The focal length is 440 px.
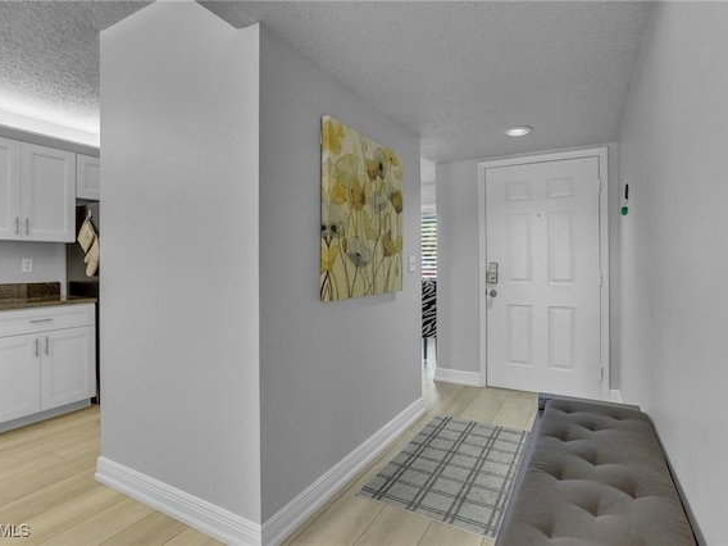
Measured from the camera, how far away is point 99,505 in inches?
79.8

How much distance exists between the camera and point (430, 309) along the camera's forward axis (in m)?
5.66

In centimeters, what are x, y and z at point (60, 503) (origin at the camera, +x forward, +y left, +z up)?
(205, 146, -111)

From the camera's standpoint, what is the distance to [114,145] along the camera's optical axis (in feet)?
7.09

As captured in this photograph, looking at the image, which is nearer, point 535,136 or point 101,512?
point 101,512

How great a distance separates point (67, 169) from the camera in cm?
346

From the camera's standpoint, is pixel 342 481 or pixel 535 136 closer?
pixel 342 481

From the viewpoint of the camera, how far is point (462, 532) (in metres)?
1.92

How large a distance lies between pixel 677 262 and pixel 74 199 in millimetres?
4016

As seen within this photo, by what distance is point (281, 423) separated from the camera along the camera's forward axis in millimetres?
1873

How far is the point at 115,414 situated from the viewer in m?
2.19

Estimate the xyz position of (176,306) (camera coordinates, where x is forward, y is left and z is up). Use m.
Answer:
(1.95, 0.85, -0.15)

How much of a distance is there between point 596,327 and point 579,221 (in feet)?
2.92

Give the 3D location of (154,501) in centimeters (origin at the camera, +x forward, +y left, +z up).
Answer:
(202, 99, -108)

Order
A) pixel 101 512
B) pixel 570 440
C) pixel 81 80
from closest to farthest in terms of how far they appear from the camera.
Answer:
pixel 570 440, pixel 101 512, pixel 81 80

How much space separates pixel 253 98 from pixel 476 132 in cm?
204

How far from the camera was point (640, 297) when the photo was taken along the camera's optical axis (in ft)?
7.14

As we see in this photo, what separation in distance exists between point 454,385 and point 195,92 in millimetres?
3331

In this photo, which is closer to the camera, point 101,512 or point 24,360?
point 101,512

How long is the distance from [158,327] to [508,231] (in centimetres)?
306

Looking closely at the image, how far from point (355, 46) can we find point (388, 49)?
154 mm

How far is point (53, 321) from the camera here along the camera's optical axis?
320 cm

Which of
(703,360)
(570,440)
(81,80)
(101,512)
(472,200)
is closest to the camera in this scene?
(703,360)
